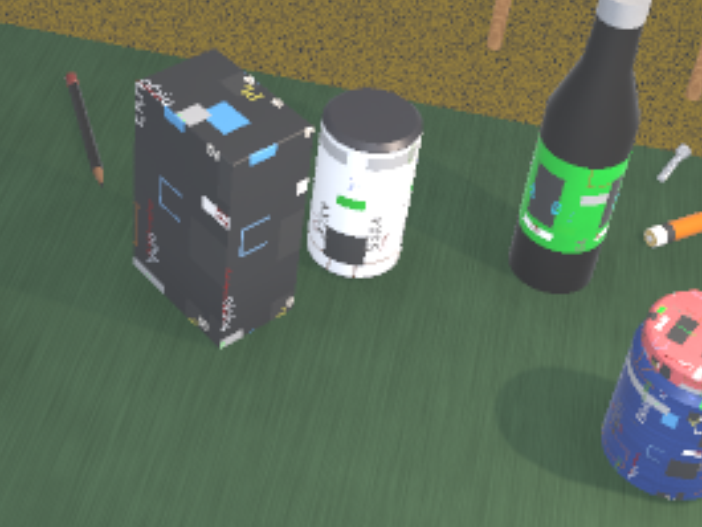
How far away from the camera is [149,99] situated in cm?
87.9

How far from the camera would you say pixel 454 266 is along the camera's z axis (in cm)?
102.9

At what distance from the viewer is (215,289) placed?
91.7cm

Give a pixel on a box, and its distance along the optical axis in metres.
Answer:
(218, 194), 0.864 metres

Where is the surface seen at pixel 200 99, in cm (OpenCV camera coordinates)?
(-9.2, -10.0, 87.7)

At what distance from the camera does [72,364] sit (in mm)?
925

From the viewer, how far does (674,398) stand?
0.84 metres

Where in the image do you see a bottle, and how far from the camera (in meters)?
(584,149), 0.930 meters

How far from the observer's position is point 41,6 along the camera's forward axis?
2739mm

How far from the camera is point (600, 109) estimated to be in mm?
915

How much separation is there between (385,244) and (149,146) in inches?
7.18

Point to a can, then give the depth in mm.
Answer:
(364, 181), 941 mm

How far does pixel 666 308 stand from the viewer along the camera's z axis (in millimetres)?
864

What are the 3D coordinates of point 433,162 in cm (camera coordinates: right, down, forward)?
(6.2, -7.7, 110.7)
